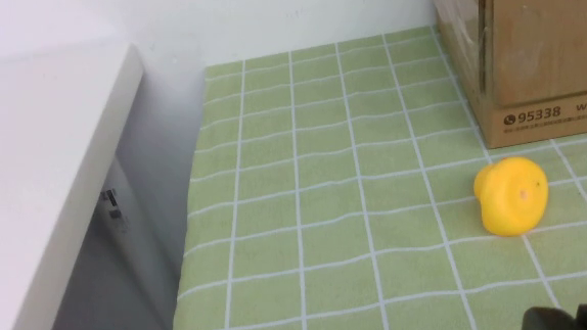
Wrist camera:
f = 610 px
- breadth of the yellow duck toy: 46 millimeters
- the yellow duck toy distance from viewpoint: 378 millimeters
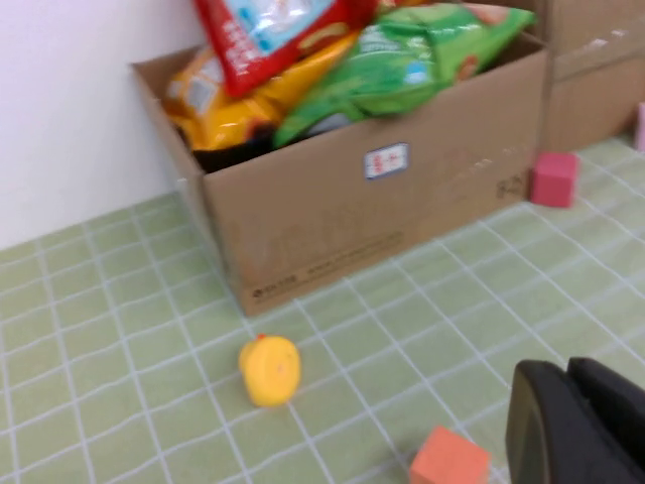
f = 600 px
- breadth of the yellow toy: 44 millimeters
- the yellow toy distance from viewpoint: 435 millimeters
